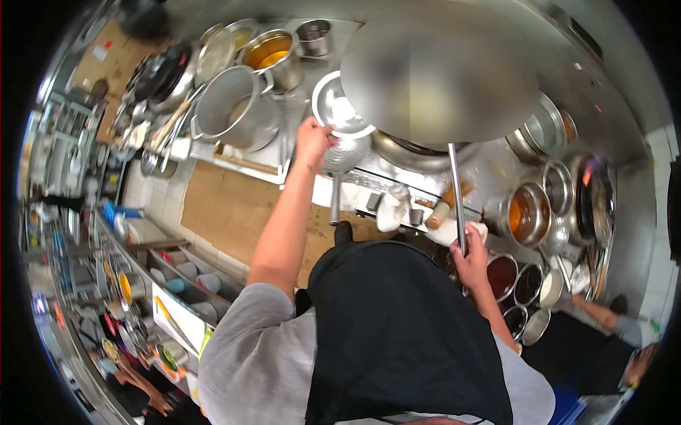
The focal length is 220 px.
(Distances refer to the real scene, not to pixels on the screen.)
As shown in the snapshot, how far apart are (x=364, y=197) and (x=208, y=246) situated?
1546 mm

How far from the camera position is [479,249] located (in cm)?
43.0

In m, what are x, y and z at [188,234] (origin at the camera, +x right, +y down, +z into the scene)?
(-1.511, 0.231, 1.603)

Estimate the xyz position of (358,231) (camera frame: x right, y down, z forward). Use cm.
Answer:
(5.2, 15.3, 152.8)

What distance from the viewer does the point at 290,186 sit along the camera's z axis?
0.433 metres

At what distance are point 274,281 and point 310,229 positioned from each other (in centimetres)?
120.4

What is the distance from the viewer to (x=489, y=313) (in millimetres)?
375

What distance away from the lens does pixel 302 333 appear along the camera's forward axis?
20.3 centimetres

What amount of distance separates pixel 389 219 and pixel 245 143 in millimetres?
625

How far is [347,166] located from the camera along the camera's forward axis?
0.807 meters

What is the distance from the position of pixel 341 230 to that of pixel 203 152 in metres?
0.963

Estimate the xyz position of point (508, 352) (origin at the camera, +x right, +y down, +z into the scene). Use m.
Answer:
(0.217, 0.197, 0.193)

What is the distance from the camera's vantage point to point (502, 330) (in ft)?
1.169

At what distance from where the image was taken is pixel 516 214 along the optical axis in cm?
75.7

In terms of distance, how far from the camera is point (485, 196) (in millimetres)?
800

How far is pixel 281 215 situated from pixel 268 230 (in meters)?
0.040

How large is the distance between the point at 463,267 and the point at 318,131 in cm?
43.8

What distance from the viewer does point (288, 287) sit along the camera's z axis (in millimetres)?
415
